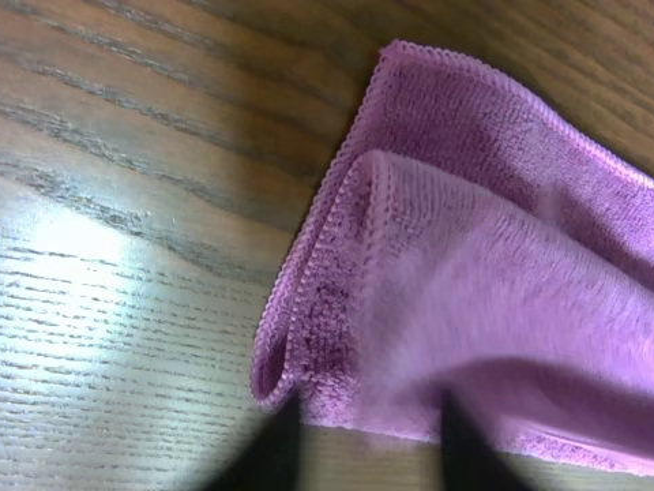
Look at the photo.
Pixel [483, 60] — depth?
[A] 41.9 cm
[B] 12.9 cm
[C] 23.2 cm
[B] 12.9 cm

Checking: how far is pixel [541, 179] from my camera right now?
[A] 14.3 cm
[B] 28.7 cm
[A] 14.3 cm

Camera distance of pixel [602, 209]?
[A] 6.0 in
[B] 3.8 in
[A] 6.0 in

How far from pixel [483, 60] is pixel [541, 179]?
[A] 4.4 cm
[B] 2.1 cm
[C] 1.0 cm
[A] 4.4 cm

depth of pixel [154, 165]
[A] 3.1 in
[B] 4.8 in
[B] 4.8 in

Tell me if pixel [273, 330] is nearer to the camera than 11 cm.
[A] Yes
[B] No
[B] No

